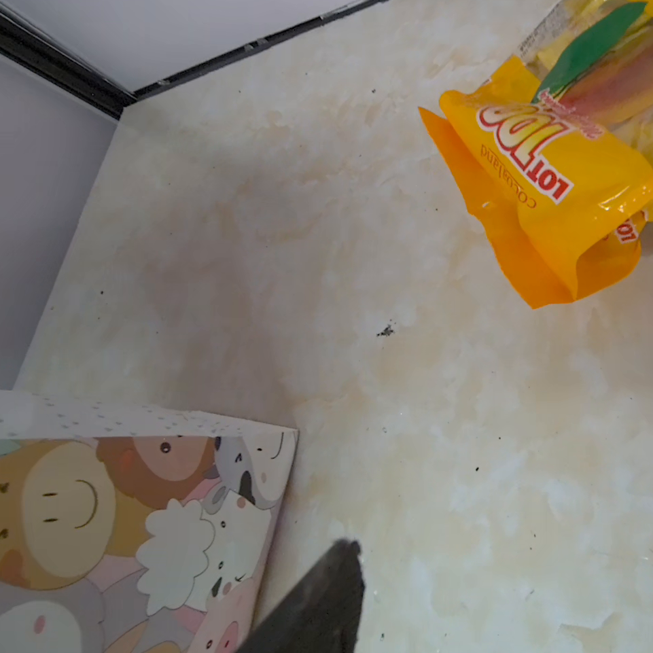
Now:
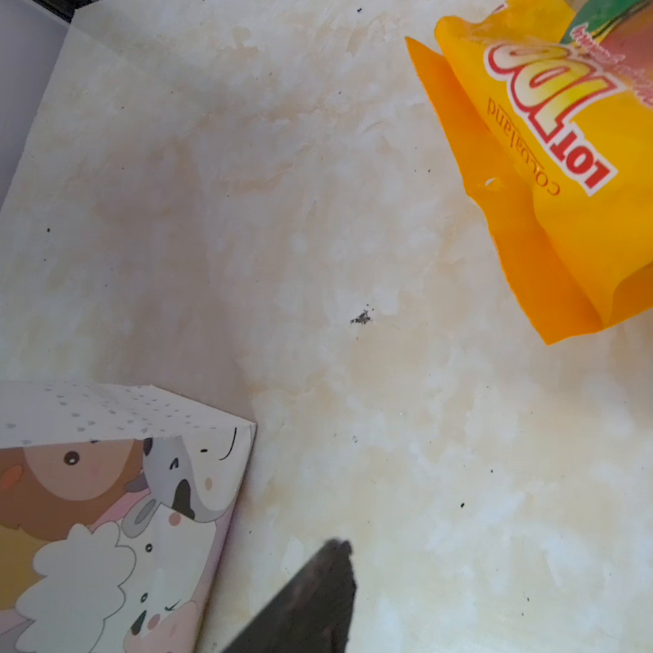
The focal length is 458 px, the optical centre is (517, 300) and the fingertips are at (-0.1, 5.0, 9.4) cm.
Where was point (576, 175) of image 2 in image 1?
[546, 191]
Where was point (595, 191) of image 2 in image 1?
[560, 200]
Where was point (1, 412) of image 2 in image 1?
[108, 414]
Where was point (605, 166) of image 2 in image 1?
[565, 182]
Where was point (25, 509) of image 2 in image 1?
[137, 483]
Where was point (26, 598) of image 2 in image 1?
[142, 551]
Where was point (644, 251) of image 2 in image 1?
[593, 234]
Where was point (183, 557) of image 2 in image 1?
[247, 536]
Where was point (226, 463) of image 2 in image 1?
[276, 461]
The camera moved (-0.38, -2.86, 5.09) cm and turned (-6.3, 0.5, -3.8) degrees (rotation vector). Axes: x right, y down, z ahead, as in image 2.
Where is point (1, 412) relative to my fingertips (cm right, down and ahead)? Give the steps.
Match in image 1: (108, 414)
Lens distortion: small
Without the rotation = (108, 414) rotated by (6.3, -0.5, 3.8) degrees = (103, 335)
Disparity in x = 103 - 1 = 102 px
Pixels from centre = 103 - 517 = -414 px
Depth = (focal length * move right - pixels from centre * move ahead) / disparity = (458 * (-0.38) - (-414) * 5.09) / 102 = (-174.04 - (-2107.26)) / 102 = 1933.22 / 102 = 19.0 cm
Right of the camera ~ -21.4 cm
Down from the camera ~ 4.4 cm
From the fingertips = (right, down, depth) - fingertips = (-21.4, 4.4, 19.0) - (-0.1, 5.0, 9.4) = (-21.3, -0.6, 9.6) cm
Would closing now pinch that exact spot? no
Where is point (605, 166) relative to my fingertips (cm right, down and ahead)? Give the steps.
Match in image 1: (565, 182)
Lens distortion: small
Without the rotation = (565, 182) rotated by (6.3, -0.5, 3.8) degrees = (572, 130)
Disparity in y = 130 - 166 = -36 px
Pixels from centre = 130 - 300 = -170 px
Depth = (focal length * move down - pixels from centre * move ahead) / disparity = (458 * (-2.86) - (-170) * 5.09) / (-36) = (-1309.88 - (-865.3)) / (-36) = -444.58 / (-36) = 12.3 cm
Right of the camera ~ 2.4 cm
Down from the camera ~ -3.4 cm
From the fingertips = (right, down, depth) - fingertips = (2.4, -3.4, 12.3) - (-0.1, 5.0, 9.4) = (2.5, -8.4, 2.9) cm
Would closing now pinch that exact spot? no
